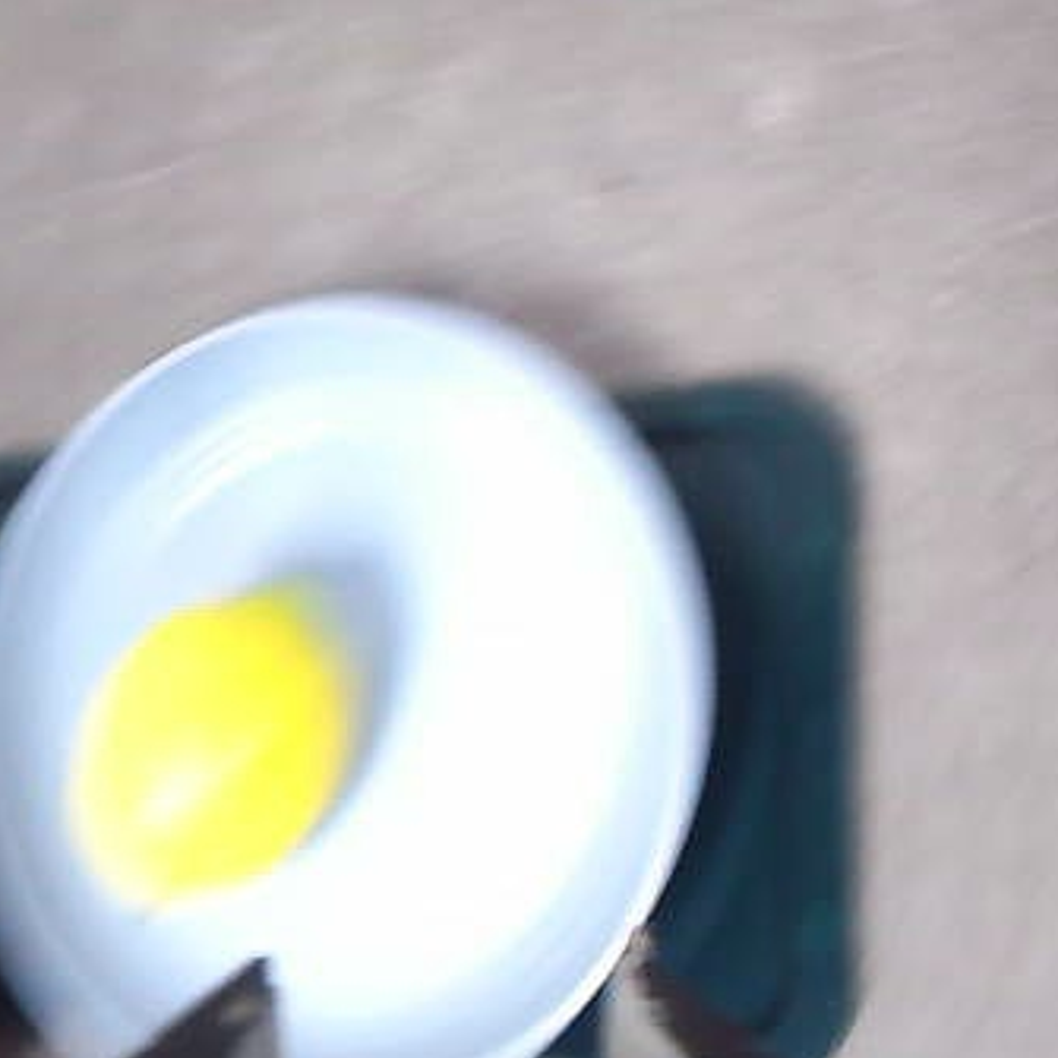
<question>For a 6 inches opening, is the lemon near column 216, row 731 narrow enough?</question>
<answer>yes</answer>
